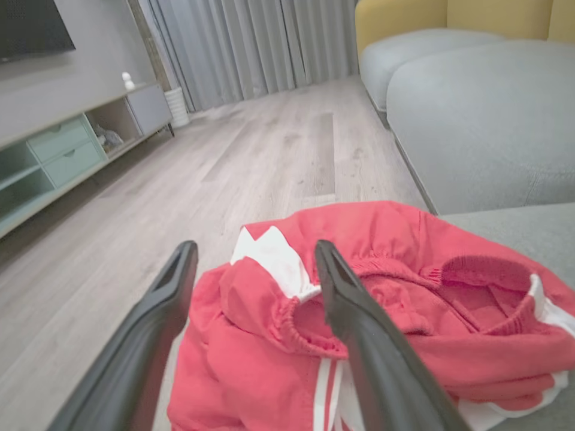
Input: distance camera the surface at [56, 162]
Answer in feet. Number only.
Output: 5.0
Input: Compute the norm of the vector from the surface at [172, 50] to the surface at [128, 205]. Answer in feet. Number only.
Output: 8.7
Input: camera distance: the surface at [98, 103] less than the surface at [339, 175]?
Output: No
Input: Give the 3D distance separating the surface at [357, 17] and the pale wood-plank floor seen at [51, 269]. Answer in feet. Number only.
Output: 9.0
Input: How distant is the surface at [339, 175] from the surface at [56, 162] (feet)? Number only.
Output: 5.1
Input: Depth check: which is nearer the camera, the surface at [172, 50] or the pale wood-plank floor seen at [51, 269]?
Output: pale wood-plank floor seen at [51, 269]
